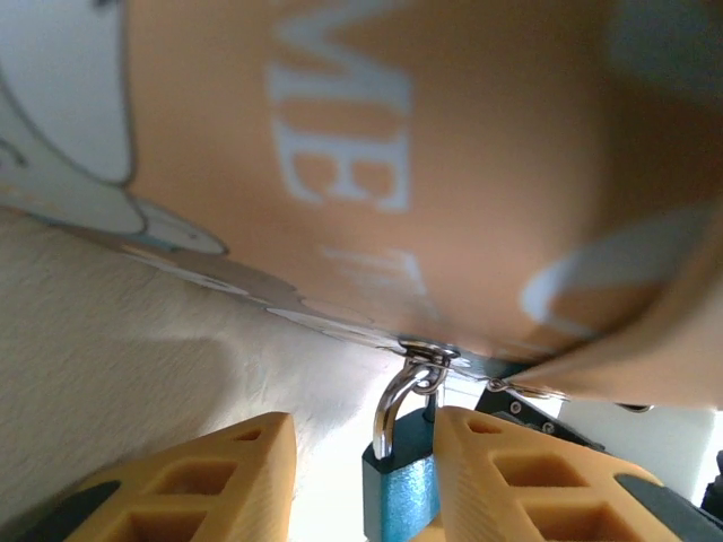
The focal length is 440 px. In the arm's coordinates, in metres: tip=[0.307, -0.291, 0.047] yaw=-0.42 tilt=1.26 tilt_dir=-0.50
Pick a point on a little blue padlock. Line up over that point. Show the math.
Little blue padlock: pixel (401, 497)
Going straight down, the gripper lands at: (233, 394)
Offset right in the image ≈ -0.001 m
Offset up in the image ≈ -0.018 m
Image right, in the arm's axes = (cos(yaw), sin(yaw)) = (cos(-0.42), sin(-0.42)) = (0.913, -0.408)
Image up, in the arm's axes = (-sin(yaw), cos(yaw)) = (0.408, 0.913)
Move = offset right · image right + offset up · image up = -0.001 · (0.913, -0.408) + (-0.018) · (0.408, 0.913) = (-0.008, -0.016) m
New position = tip + move = (0.307, -0.291) + (-0.008, -0.016) = (0.299, -0.307) m
Length of the move = √((-0.008)² + (-0.016)²) = 0.018 m
Lined up before moving (within 0.02 m)? 0.018 < 0.02, so yes
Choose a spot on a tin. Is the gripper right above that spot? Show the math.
Tin: pixel (452, 169)
Going straight down, the gripper lands at: (233, 394)
Offset right in the image ≈ -0.029 m, after correcting for the viewing angle (in raw pixels, the point is right of the landing spot)
Offset up in the image ≈ 0.067 m
Image right, in the arm's axes = (cos(yaw), sin(yaw)) = (cos(-0.42), sin(-0.42)) = (0.913, -0.408)
Image up, in the arm's axes = (-sin(yaw), cos(yaw)) = (0.408, 0.913)
Move = offset right · image right + offset up · image up = -0.029 · (0.913, -0.408) + 0.067 · (0.408, 0.913) = (0.001, 0.073) m
New position = tip + move = (0.307, -0.291) + (0.001, 0.073) = (0.308, -0.218) m
Length of the move = √(0.001² + 0.073²) = 0.073 m
Lined up (within 0.02 m)? 0.073 ≥ 0.02, so no
